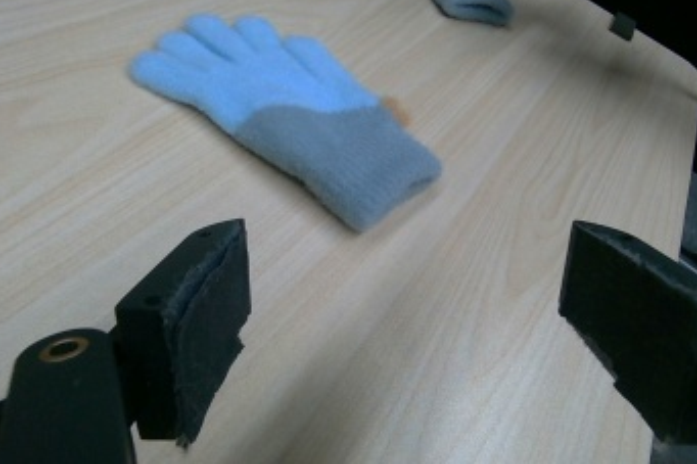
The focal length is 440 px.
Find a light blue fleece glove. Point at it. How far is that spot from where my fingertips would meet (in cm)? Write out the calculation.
Where the fingertips would meet: at (408, 244), depth ≈ 11.2 cm
Light blue fleece glove: at (264, 80), depth ≈ 19.0 cm
Forward = object depth - fingertip depth = 19.0 - 11.2 = 7.8 cm
Right of the fingertips ≈ -5.4 cm
Down from the fingertips ≈ -6.6 cm
Total distance = √(forward² + right² + down²) = √(7.8² + (-5.4)² + (-6.6)²) = 11.6 cm
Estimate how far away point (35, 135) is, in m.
0.155
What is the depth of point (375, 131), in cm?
18.8
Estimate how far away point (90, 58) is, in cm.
18.4
